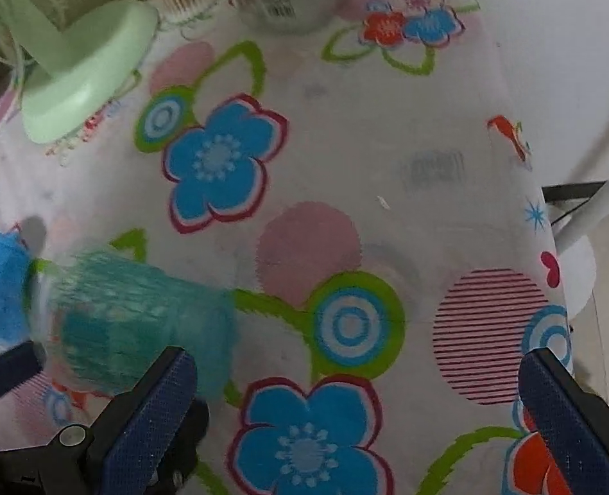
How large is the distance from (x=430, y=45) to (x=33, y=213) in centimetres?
33.3

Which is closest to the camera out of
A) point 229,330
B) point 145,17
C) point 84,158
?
point 229,330

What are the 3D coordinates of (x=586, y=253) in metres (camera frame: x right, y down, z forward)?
(0.635, 0.016, 0.732)

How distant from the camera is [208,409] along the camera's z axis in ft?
0.588

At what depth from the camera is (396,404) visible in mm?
165

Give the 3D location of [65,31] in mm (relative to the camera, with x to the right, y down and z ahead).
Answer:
(-278, -235, 335)

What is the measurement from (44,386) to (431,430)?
0.817 feet

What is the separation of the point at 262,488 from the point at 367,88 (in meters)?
0.229

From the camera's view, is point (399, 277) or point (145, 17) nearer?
point (399, 277)

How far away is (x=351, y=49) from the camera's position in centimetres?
23.8

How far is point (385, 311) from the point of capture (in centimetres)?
18.0

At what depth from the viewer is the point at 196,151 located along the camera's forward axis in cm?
24.2

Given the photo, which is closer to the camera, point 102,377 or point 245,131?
point 102,377

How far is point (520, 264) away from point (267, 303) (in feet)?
0.415

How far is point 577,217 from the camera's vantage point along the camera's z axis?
1.881 feet

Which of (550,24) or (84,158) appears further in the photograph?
(550,24)

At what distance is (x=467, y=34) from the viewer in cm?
22.0

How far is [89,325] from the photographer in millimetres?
147

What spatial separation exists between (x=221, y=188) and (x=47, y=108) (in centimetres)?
22.2

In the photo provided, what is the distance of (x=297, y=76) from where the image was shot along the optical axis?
0.241 meters

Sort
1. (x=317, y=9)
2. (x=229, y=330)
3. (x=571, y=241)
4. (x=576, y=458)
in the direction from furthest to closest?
(x=571, y=241), (x=317, y=9), (x=229, y=330), (x=576, y=458)

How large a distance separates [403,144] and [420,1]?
13.2 cm

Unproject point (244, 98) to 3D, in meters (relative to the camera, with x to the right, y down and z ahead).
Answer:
(-0.041, -0.097, 0.246)
